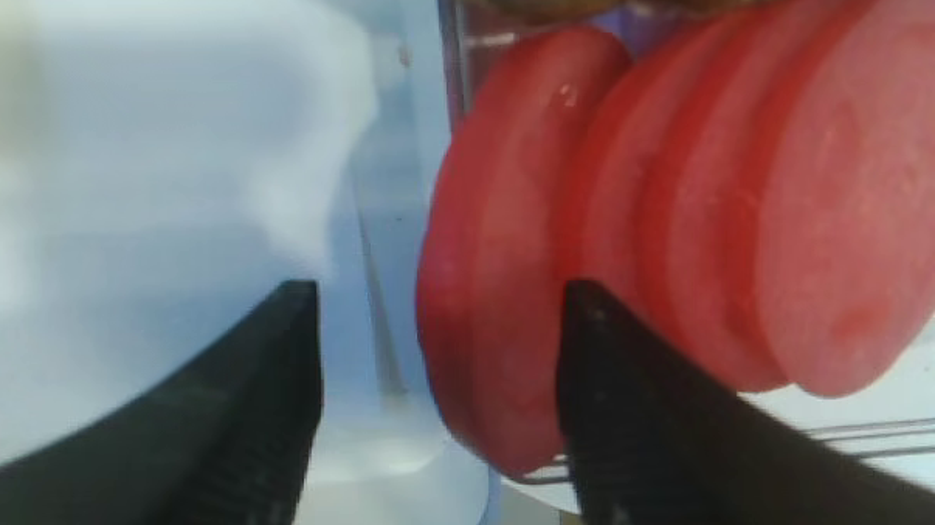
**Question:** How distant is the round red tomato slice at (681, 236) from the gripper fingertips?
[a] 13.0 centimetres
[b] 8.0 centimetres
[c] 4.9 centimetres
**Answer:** [c] 4.9 centimetres

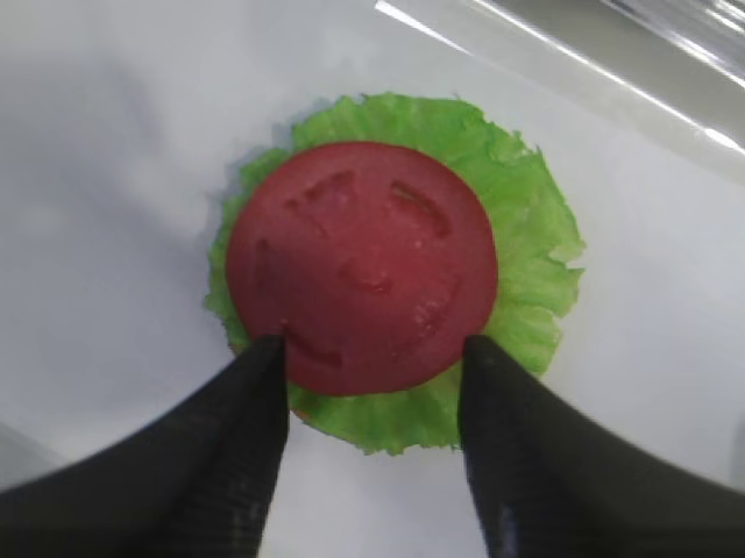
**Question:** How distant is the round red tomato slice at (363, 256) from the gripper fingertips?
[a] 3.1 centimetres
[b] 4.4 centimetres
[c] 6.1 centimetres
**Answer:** [c] 6.1 centimetres

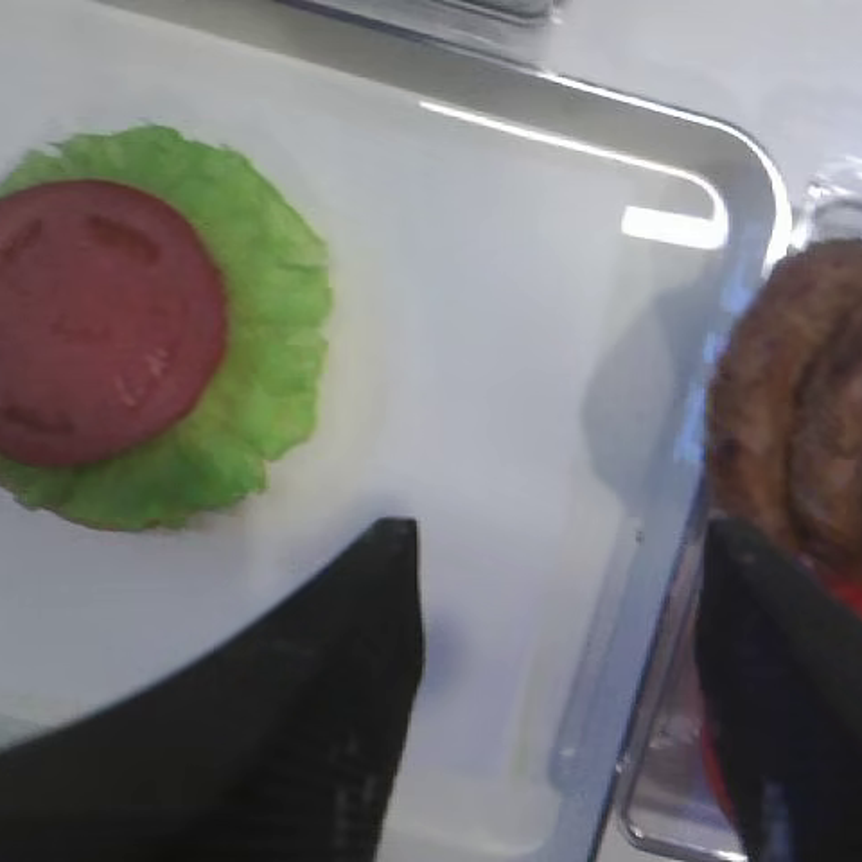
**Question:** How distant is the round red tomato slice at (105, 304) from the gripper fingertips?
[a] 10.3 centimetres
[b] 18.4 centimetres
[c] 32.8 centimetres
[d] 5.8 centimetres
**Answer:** [b] 18.4 centimetres

